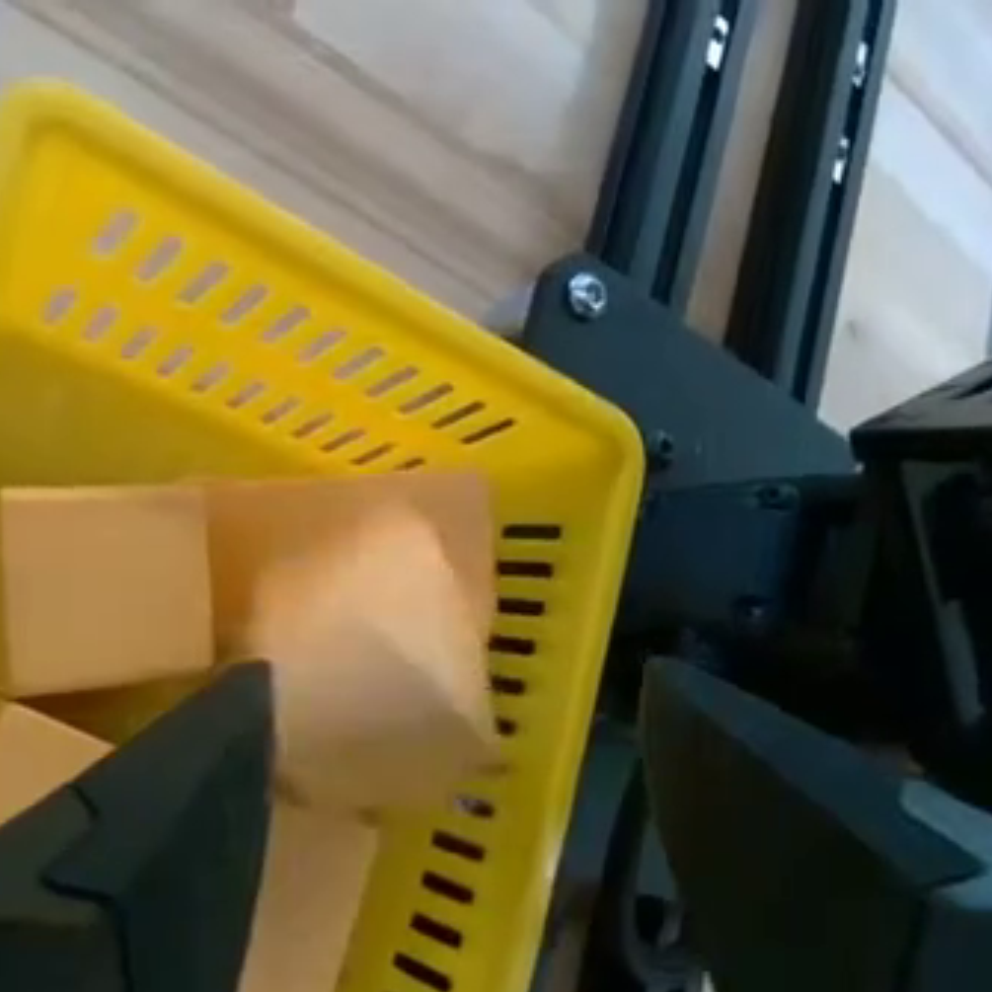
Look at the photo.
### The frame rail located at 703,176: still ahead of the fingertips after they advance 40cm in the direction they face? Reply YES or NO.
NO.

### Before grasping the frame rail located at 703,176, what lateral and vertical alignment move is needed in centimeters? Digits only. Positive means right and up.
7.3, 5.6

